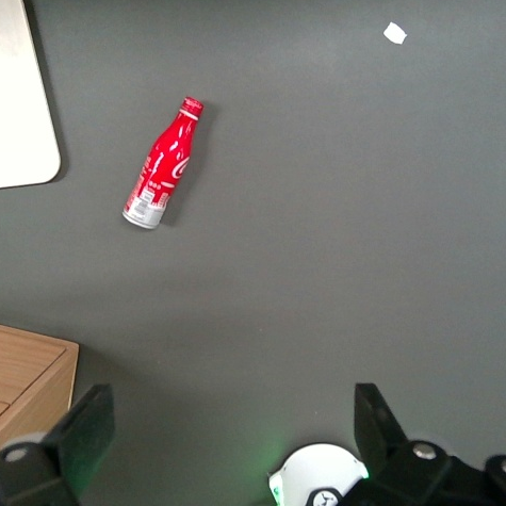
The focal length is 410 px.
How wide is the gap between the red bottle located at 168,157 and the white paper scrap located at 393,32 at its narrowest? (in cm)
About 26.2 cm
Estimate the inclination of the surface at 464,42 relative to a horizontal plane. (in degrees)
About 0°
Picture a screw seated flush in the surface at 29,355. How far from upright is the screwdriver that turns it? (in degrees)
About 84°
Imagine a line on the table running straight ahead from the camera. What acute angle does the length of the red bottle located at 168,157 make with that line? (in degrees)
About 26°
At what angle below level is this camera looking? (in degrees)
About 74°
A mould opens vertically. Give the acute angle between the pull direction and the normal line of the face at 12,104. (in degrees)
About 0°
